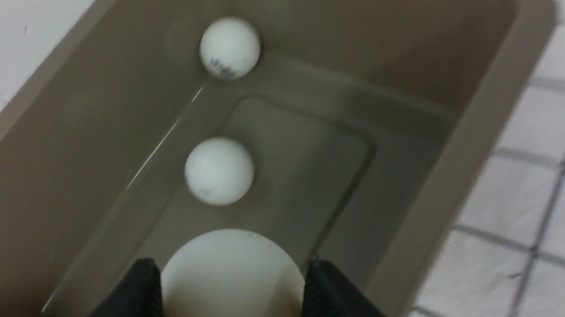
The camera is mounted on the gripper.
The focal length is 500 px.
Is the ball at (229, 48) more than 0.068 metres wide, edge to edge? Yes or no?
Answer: No
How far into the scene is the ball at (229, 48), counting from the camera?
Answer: 0.327 metres
